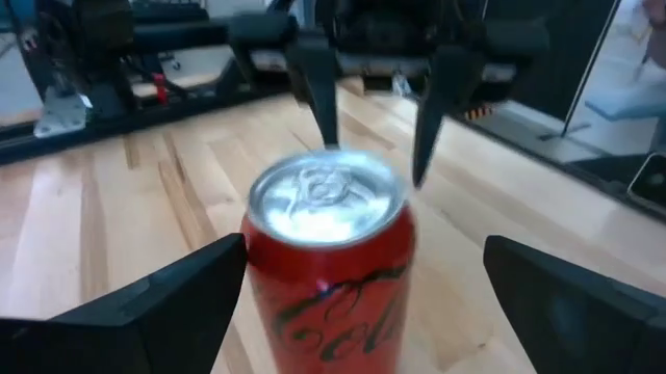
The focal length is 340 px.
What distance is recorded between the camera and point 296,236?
3.82 inches

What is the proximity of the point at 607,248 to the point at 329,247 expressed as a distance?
0.26 metres

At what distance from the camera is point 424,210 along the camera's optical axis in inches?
11.47

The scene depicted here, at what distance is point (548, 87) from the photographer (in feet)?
7.38

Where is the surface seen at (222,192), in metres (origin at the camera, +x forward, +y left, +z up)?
(0.324, 0.109, -0.002)

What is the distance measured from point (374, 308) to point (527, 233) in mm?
212

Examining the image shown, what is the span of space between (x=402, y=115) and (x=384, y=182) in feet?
1.15

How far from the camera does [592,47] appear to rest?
216.4cm

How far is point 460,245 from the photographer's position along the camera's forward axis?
258 mm

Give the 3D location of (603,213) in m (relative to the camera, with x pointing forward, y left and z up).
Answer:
(0.278, -0.223, -0.019)

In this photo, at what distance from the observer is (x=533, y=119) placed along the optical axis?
2236 millimetres

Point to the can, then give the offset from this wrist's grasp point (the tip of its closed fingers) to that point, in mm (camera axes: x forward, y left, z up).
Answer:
[328, 261], offset (-15, 12, -1)

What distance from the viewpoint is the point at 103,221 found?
29.6 centimetres

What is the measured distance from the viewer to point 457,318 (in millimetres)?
210

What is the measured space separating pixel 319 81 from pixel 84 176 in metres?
0.31

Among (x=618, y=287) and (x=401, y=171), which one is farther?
(x=401, y=171)

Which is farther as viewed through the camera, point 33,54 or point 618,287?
point 33,54

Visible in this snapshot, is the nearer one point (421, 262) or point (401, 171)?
point (421, 262)
